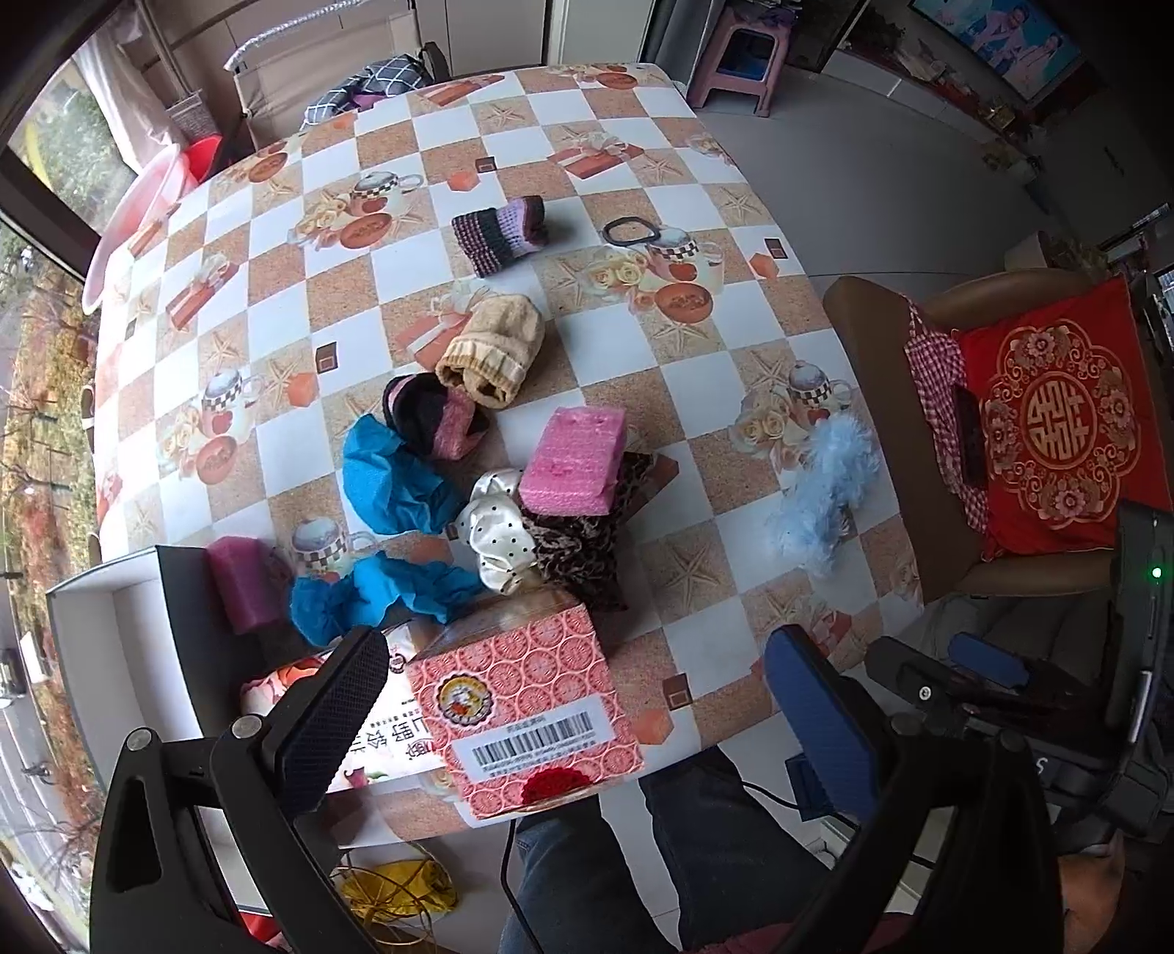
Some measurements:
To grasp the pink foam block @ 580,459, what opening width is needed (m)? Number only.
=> 0.047
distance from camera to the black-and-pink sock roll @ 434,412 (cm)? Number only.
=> 28.1
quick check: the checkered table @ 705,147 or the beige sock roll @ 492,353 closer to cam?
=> beige sock roll
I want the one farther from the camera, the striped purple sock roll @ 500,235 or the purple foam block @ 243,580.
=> striped purple sock roll
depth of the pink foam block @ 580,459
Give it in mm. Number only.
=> 233
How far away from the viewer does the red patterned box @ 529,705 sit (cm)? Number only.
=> 16.0
